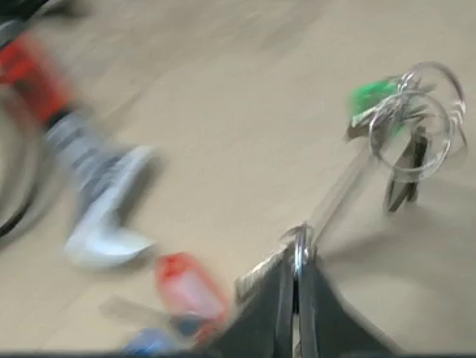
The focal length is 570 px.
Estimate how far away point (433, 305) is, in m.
0.257
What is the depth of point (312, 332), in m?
0.101
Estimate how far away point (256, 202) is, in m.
0.310
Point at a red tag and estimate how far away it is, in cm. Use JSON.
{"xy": [189, 289], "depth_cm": 29.3}
